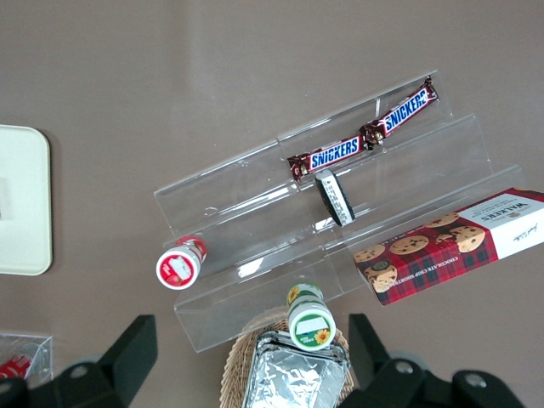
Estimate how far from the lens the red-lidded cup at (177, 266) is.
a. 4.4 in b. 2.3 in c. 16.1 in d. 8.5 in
c.
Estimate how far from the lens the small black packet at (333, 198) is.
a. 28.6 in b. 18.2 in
b.
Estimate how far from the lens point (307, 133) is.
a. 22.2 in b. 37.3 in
a.
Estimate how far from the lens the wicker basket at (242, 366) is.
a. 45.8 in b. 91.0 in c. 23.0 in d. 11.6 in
c.
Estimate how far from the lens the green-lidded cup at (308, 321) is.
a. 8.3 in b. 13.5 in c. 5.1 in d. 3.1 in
b.
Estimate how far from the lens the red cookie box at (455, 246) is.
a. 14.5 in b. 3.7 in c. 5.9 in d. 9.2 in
a.
